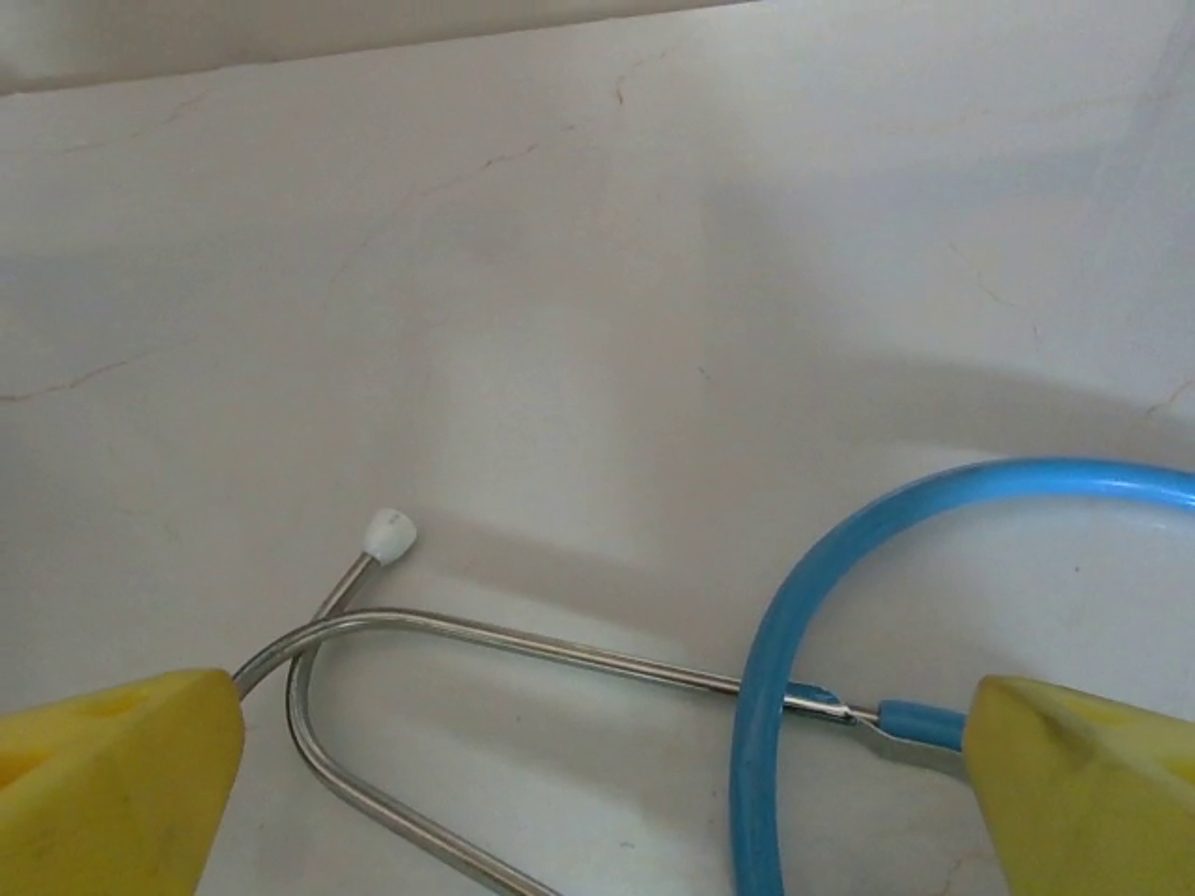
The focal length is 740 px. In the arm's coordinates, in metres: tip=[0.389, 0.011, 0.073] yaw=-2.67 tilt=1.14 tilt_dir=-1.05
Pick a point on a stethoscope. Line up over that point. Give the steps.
Stethoscope: pixel (757, 747)
Where the gripper would land: (636, 816)
Offset right in the picture ≈ 0.022 m
Offset up in the picture ≈ 0.009 m
Picture right, in the arm's axes = (cos(yaw), sin(yaw)) = (cos(-2.67), sin(-2.67)) = (-0.891, -0.454)
Picture up, in the arm's axes = (-sin(yaw), cos(yaw)) = (0.454, -0.891)
Move = offset right × picture right + offset up × picture up = 0.022 × (-0.891, -0.454) + 0.009 × (0.454, -0.891) = (-0.016, -0.018) m
New position = tip + move = (0.389, 0.011) + (-0.016, -0.018) = (0.373, -0.007) m
Length of the move = √((-0.016)² + (-0.018)²) = 0.024 m
Lined up already (within 0.02 m)? 0.024 ≥ 0.02, so no
